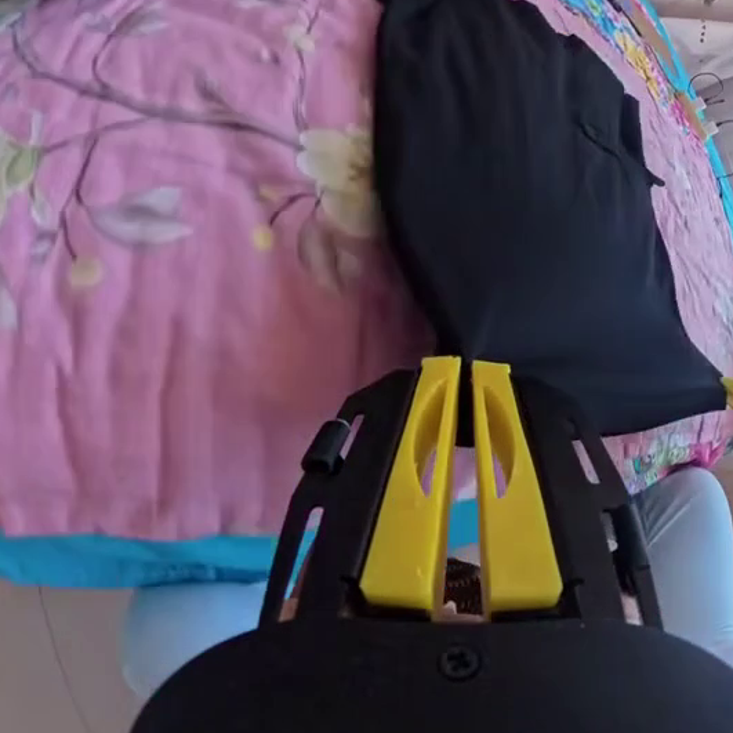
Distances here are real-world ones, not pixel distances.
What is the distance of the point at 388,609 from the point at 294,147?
0.24 metres

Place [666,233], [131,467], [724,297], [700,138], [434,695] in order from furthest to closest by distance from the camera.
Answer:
1. [700,138]
2. [724,297]
3. [666,233]
4. [131,467]
5. [434,695]

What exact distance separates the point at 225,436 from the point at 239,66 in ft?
0.73

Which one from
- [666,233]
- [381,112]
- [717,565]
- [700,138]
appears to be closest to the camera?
[381,112]

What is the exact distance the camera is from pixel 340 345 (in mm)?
226

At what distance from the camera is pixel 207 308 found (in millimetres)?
196

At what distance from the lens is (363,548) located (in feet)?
0.23

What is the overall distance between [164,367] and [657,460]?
0.54 meters

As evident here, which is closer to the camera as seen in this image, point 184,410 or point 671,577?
point 184,410

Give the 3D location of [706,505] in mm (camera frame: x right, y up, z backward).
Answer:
(516, -232, -428)

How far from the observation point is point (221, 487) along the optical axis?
0.20 m

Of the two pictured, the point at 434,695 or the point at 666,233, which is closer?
the point at 434,695

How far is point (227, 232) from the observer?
8.03 inches

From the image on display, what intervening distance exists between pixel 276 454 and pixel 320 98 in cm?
22.6

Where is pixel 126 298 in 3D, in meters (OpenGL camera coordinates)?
(-0.122, 0.032, -0.179)

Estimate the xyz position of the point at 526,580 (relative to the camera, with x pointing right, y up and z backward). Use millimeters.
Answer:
(26, -38, -58)

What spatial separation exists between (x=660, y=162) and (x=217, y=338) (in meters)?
0.78

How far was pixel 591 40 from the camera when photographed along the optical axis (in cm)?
49.3

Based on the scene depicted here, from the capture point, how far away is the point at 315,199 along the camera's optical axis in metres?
0.23

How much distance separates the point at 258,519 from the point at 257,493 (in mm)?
16

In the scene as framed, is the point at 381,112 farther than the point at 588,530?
Yes

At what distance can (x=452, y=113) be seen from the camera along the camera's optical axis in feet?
0.89

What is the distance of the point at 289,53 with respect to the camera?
0.729 feet
